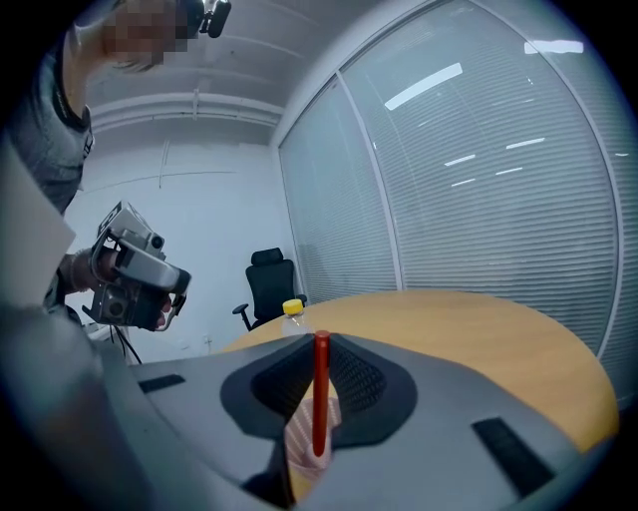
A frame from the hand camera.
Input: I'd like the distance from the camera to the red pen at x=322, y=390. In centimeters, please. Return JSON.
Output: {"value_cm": 9}
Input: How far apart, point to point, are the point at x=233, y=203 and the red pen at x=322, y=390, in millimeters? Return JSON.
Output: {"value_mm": 1893}
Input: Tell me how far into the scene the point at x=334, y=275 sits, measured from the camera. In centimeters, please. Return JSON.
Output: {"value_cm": 122}
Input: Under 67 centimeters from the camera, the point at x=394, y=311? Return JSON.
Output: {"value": true}
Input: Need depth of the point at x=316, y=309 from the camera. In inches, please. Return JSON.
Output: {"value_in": 28}
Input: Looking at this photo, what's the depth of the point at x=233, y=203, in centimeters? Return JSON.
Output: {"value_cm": 153}
